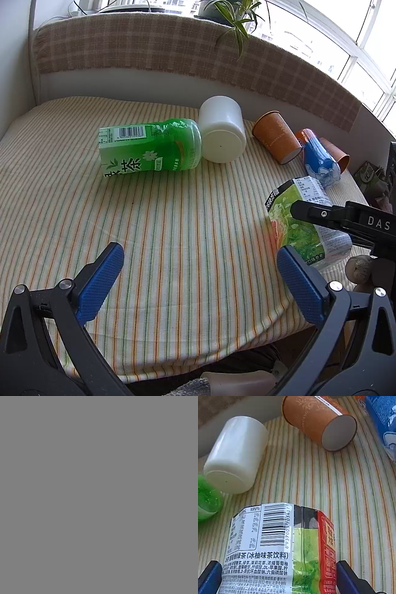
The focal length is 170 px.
(1) Is pixel [270, 532] or is pixel [392, 476] the farther one from the camera?
Solution: pixel [392, 476]
(2) Depth comparison between pixel [254, 543] and pixel [212, 526]: which is farther?
Solution: pixel [212, 526]
(3) Which is the closer of the two, pixel [349, 556] or pixel [337, 416]?
Solution: pixel [349, 556]
(4) What's the camera's distance to pixel [357, 546]? (Unit: centimetres) Round it. Number only.
Solution: 14
(5) need distance pixel [349, 556] to pixel [337, 416]
(Unit: centimetres) Round it. Number only.
Solution: 14
(6) what is distance between pixel [270, 532] and pixel [254, 543]
(Unit: centimetres) Round it. Number only.
Solution: 1
